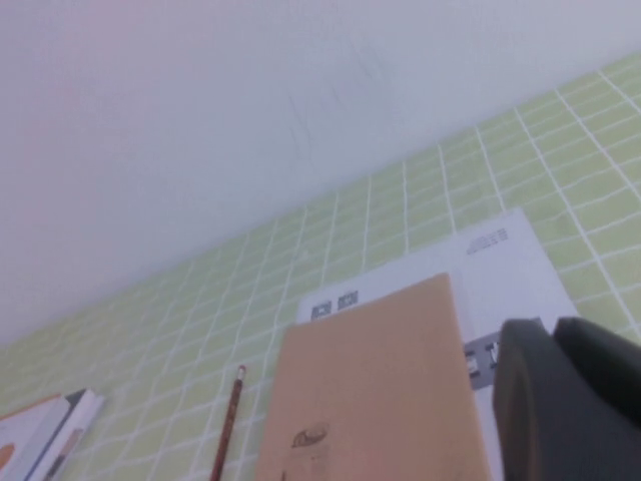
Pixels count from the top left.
> Length of the straight line joining the surface at (239, 243) and the surface at (321, 314)?
13.8 inches
> Locate a wall with one point. It may not be in the frame, in which case answer "N/A".
(201, 120)
> How far off is the pencil from whoever took this picture? It may not be in the frame, in which case answer "N/A".
19.5 inches
> Can you estimate how far the surface at (367, 340) is from the surface at (629, 296)?
6.8 inches
> What's the depth to the white book at pixel (501, 261)? It may not be in the frame, in which case answer "N/A".
17.8 inches
